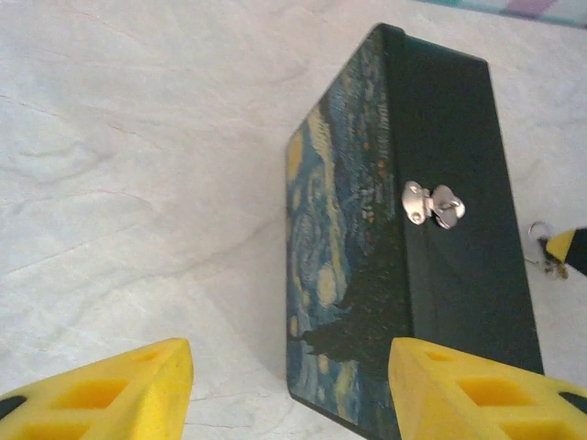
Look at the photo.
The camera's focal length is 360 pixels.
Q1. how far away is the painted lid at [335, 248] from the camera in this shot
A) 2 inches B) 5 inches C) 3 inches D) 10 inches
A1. D

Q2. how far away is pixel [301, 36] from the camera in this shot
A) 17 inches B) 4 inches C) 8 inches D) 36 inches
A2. A

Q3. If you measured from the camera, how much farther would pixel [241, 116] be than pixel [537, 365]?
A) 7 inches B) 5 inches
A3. A

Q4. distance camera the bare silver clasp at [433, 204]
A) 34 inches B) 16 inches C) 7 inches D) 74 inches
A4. C

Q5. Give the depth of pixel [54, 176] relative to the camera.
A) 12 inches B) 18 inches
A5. A

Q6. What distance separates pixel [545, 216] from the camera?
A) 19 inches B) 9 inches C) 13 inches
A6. A

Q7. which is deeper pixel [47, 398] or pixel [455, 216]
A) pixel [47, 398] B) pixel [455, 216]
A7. B

